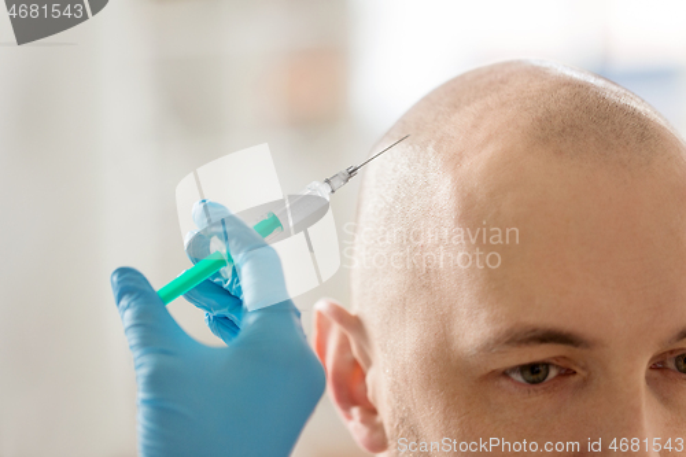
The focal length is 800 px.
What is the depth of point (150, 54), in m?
0.451
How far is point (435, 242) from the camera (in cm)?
31.7
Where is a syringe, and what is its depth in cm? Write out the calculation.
Position in the image: (270, 228)
Endpoints: (161, 297), (408, 135)
Size in pixels = sqrt((408 - 161)**2 + (297 - 135)**2) = 295 px
Real size ~ 12.0 cm
Distance = focal length * real size / size in pixels = 800 * 12.0 / 295 = 32.5 cm
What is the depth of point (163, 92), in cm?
45.5
